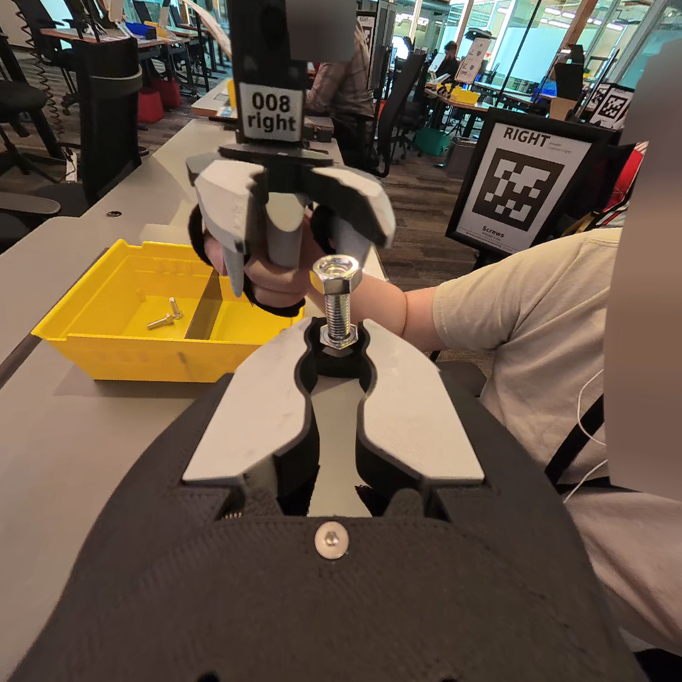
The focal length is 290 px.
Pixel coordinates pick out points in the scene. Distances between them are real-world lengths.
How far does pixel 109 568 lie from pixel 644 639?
1.565 ft

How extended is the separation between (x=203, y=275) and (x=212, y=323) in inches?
3.53

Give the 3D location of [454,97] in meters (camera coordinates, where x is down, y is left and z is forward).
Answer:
(-3.073, -1.426, 3.606)

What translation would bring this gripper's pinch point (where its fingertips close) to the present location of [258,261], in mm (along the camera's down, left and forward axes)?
(-47, 57, 56)

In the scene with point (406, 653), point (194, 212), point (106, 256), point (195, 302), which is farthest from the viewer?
point (195, 302)

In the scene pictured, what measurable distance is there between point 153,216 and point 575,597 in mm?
979

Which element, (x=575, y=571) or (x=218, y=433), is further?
(x=218, y=433)

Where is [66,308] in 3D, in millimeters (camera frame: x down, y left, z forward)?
(-40, 336, 350)

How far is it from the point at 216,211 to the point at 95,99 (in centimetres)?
108.9

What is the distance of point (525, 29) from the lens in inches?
178.54

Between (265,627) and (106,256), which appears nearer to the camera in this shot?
(265,627)

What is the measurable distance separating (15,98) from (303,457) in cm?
304.2

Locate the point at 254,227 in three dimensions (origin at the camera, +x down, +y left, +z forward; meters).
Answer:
(-0.041, 0.031, 0.104)

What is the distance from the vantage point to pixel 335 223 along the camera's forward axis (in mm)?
165

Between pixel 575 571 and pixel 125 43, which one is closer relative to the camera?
pixel 575 571

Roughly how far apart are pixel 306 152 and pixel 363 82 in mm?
2006

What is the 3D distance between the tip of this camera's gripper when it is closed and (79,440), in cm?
38.6

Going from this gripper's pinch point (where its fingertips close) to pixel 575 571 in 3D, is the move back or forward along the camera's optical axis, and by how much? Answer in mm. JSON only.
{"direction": "back", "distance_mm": 95}

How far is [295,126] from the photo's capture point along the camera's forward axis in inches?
7.81

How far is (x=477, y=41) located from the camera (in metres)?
3.741

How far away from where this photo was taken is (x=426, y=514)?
0.211 feet

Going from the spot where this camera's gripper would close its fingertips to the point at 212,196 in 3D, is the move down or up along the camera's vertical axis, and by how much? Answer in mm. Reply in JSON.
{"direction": "up", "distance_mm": 47}

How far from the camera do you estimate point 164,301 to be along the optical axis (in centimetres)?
51.1

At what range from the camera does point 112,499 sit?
6.0 cm

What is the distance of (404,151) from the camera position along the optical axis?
4.074m

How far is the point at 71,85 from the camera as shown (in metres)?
3.500

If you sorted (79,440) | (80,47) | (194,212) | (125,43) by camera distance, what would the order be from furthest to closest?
(125,43) → (80,47) → (79,440) → (194,212)
